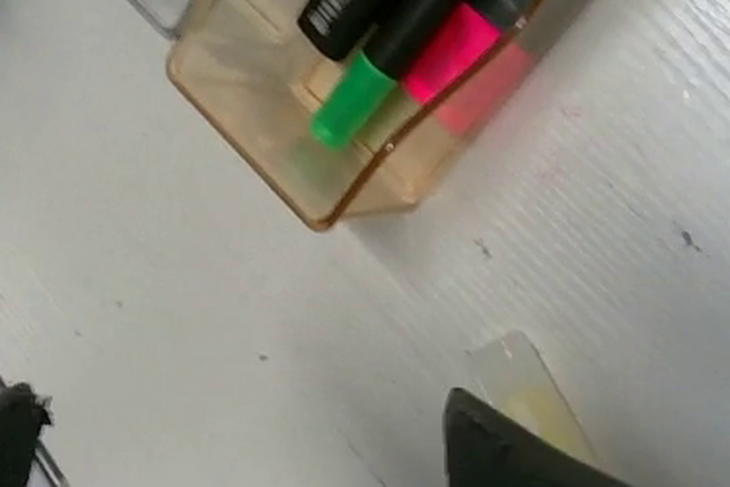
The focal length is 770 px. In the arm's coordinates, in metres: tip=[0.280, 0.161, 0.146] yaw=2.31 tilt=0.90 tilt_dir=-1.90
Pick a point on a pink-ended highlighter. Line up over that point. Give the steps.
Pink-ended highlighter: pixel (493, 10)
Spot straight below the gripper: (461, 325)
Error right in the picture ≈ 0.013 m
Error up in the picture ≈ 0.099 m
Picture right, in the arm's axes = (cos(yaw), sin(yaw)) = (cos(2.31), sin(2.31)) = (-0.674, 0.739)
Picture up, in the arm's axes = (-sin(yaw), cos(yaw)) = (-0.739, -0.674)
Move = error right · picture right + error up · picture up = 0.013 · (-0.674, 0.739) + 0.099 · (-0.739, -0.674) = (-0.082, -0.057) m
Target = tip + move = (0.280, 0.161) + (-0.082, -0.057) = (0.198, 0.104) m
Distance to move = √((-0.082)² + (-0.057)²) = 0.100 m
Lined up already (within 0.02 m)? 0.100 ≥ 0.02, so no
